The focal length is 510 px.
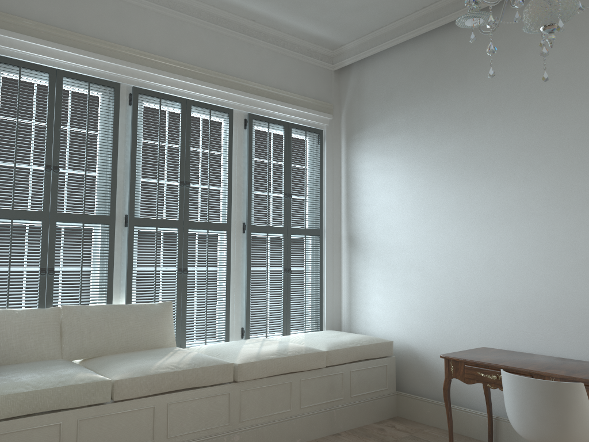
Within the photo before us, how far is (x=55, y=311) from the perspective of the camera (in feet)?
10.7

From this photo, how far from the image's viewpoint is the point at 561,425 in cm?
236

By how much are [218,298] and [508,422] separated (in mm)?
2282

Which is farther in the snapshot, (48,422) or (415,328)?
(415,328)

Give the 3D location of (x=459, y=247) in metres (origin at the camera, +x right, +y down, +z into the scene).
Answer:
(1.28, 0.21, 3.97)

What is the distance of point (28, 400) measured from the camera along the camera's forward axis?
2.51 meters

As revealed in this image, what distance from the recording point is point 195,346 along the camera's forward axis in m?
3.83

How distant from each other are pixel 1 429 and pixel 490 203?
3.35 meters

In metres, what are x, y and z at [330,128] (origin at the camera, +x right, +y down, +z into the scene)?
(0.35, -0.91, 5.02)

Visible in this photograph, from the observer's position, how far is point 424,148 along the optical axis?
428cm

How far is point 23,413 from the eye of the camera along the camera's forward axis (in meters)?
2.50

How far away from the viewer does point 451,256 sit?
4.01 metres

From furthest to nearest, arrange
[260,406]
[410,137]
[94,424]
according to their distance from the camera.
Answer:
[410,137], [260,406], [94,424]

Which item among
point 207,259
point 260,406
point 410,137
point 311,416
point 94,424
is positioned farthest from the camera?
point 410,137

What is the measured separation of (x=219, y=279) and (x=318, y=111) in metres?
1.87

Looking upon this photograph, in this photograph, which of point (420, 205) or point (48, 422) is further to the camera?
point (420, 205)

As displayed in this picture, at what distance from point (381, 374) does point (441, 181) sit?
1636mm

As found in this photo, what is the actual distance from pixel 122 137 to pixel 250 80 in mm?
1288

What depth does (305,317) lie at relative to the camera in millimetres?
4635

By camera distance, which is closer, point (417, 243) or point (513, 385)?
point (513, 385)

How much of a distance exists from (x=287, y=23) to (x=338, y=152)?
4.26 ft

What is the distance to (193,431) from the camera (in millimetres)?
3057

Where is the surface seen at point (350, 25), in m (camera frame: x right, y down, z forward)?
(0.49, -1.72, 4.49)
